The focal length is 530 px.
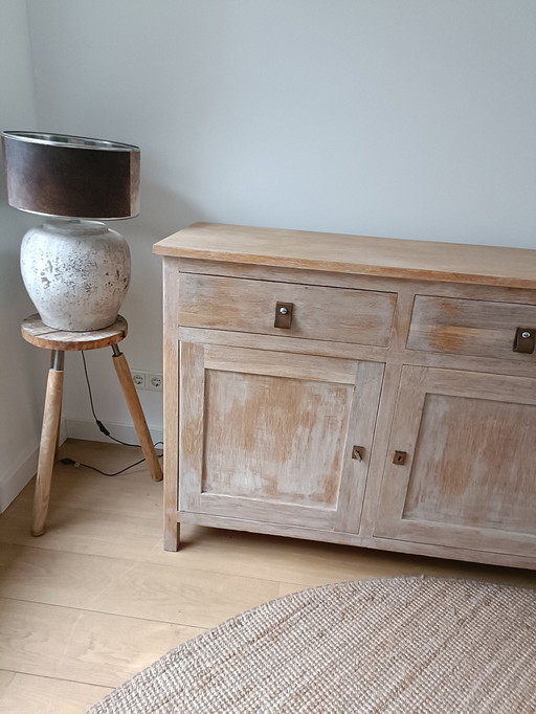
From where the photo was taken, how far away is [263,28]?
4.84 ft

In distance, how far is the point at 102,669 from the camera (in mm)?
1192

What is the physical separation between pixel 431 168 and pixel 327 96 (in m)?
0.36

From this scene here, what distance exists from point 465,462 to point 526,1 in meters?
1.19

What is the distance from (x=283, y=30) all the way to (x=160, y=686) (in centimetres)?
166

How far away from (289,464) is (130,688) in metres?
0.61

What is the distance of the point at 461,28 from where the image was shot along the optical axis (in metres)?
1.41

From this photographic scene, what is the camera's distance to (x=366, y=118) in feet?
4.99

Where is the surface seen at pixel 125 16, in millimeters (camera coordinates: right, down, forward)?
(-404, -964, 1510)

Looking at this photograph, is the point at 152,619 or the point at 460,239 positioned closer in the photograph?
the point at 152,619

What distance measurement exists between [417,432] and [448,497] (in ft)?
0.69

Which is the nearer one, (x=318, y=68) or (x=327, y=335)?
(x=327, y=335)

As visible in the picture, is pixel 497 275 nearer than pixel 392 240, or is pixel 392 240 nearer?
pixel 497 275

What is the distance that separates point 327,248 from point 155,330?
76 centimetres

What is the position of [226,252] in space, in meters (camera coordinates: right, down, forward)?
(-0.09, -0.24, 1.21)

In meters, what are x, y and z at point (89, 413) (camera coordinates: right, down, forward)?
(-0.67, 0.21, 2.01)

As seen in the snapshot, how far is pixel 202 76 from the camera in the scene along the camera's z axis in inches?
60.6

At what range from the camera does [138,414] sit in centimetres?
166

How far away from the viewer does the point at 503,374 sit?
1.24 m

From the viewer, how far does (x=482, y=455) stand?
4.36 ft

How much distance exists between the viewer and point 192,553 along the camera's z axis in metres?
1.54
